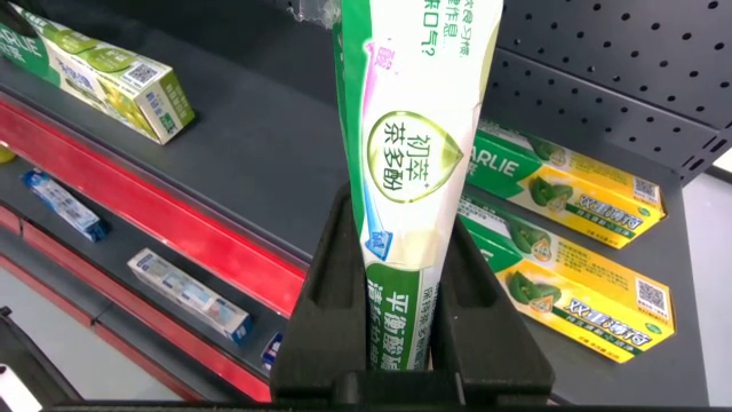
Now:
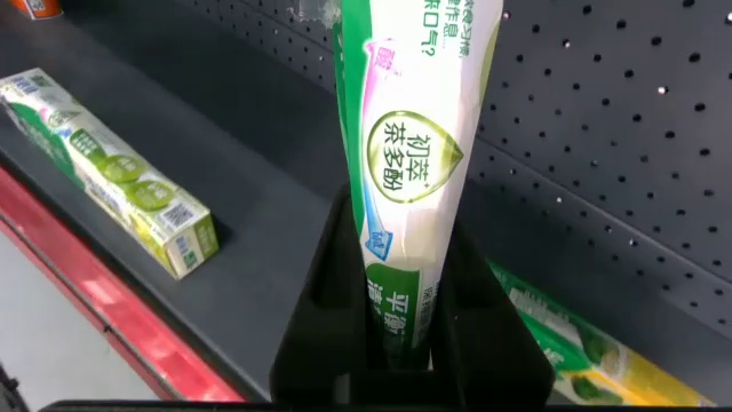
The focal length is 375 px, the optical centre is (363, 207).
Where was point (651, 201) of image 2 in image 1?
[581, 41]
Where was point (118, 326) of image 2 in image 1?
[105, 201]
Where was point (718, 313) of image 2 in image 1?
[657, 142]
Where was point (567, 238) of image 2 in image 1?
[518, 103]
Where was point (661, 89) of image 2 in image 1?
out of view
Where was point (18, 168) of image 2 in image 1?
out of view
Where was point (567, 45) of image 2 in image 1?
out of view
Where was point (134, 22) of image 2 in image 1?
out of view
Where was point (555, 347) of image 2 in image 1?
[509, 154]
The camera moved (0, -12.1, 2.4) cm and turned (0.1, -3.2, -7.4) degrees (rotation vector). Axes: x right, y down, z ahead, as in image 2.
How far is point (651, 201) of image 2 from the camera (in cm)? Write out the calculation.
In image 1: (581, 41)
Lens distortion: small
With the camera's turn undone = (581, 41) rotated by (-0.1, 3.2, 7.4) degrees = (630, 68)
Disparity in y = 68 - 201 = -133 px
Pixels from centre = 68 - 207 = -139 px
Depth = (focal length * move down - pixels from centre * move ahead) / disparity = (375 * (-12.1) - (-139) * 2.4) / (-133) = (-4537.5 - (-333.6)) / (-133) = -4203.9 / (-133) = 31.6 cm
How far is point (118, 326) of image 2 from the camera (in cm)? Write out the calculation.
In image 1: (105, 201)
Lens distortion: small
With the camera's turn undone = (105, 201) rotated by (-0.1, 3.2, 7.4) degrees = (137, 171)
Disparity in y = 171 - 326 = -155 px
Pixels from centre = 171 - 207 = -36 px
Depth = (focal length * move down - pixels from centre * move ahead) / disparity = (375 * (-12.1) - (-36) * 2.4) / (-155) = (-4537.5 - (-86.4)) / (-155) = -4451.1 / (-155) = 28.7 cm
